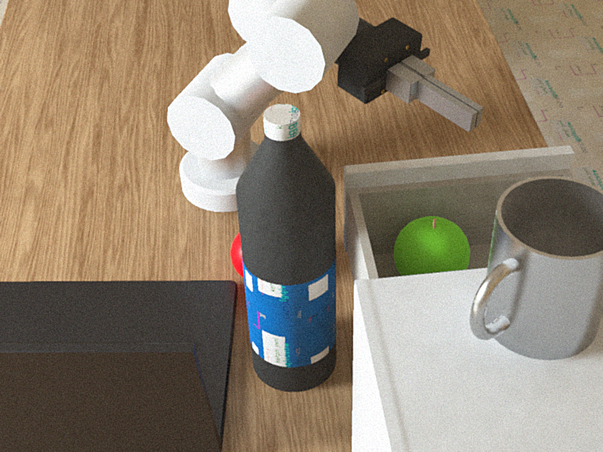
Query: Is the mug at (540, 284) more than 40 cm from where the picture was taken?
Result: Yes
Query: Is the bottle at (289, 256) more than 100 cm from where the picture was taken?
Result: No
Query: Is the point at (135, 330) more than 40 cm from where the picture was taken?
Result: Yes
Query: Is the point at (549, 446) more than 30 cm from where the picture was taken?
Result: Yes
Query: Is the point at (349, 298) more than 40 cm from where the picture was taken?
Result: Yes
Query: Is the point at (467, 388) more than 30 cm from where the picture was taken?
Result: Yes
